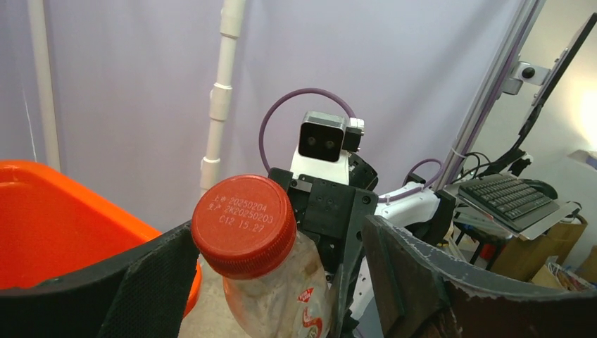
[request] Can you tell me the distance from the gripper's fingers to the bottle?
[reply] 0.046 metres
